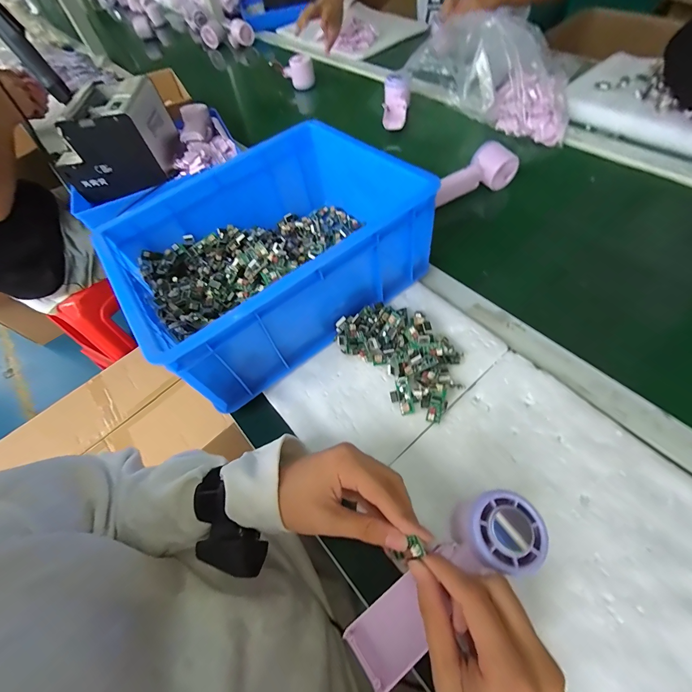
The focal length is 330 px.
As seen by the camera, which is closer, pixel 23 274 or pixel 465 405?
pixel 465 405

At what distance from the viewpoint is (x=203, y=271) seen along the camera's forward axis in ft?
1.341

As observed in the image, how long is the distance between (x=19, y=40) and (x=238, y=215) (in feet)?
1.523

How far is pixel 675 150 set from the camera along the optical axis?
529mm

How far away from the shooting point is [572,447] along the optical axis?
0.318 m

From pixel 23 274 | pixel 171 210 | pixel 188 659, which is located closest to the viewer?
pixel 188 659

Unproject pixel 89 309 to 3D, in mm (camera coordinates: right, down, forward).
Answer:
(-711, -100, 902)

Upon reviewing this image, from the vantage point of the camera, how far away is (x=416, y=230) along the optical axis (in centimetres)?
37.4

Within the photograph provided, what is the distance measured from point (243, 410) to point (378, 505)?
0.201 meters

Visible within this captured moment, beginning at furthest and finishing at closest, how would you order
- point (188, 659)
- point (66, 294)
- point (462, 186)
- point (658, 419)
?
point (66, 294), point (462, 186), point (658, 419), point (188, 659)

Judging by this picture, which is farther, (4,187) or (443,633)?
(4,187)

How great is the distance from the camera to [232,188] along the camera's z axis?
0.454 m

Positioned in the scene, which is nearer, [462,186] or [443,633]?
[443,633]

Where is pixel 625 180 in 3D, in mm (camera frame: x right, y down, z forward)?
(448, -265, 520)

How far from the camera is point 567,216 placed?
53.8 cm

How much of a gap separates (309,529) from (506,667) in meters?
0.148

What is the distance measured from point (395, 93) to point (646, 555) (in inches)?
32.47

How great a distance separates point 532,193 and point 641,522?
0.488m

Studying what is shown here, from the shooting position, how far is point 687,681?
0.232m

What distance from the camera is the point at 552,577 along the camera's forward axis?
0.271 m

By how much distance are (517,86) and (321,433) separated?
0.719 meters

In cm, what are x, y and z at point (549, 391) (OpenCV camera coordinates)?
(21.8, 4.9, 34.9)

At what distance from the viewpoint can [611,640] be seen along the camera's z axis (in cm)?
24.8
